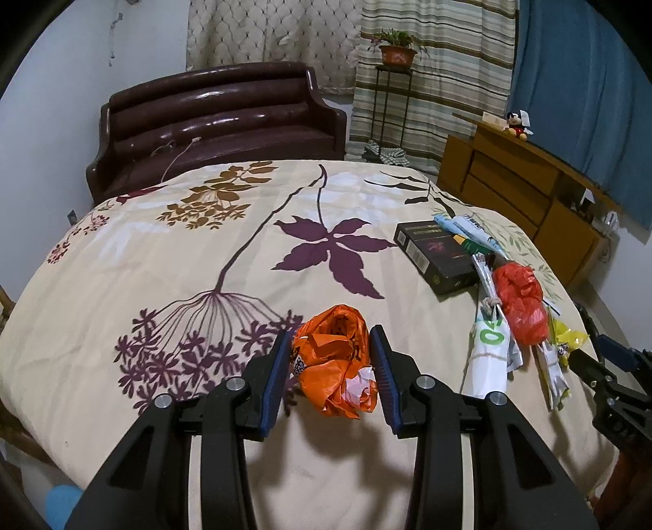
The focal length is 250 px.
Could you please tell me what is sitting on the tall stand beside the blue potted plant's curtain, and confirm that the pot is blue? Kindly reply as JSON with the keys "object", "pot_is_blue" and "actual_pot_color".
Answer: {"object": "potted plant", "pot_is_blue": false, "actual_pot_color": "reddish-brown"}
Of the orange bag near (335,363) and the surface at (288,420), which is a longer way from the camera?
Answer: the surface at (288,420)
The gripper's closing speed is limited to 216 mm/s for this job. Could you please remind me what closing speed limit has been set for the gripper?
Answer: The gripper's closing speed limit is 216 mm/s.
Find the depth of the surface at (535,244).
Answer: 1.053 m
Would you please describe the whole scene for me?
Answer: A table or similar surface covered with a cream cloth with a purple and brown plant print fills the middle of the room, with crumpled plastic bags and a dark box on it. Behind it are a dark brown sofa, a potted plant on a tall stand, a wooden drawer unit and several curtains. Black gripper parts reach in from the bottom and right edges.
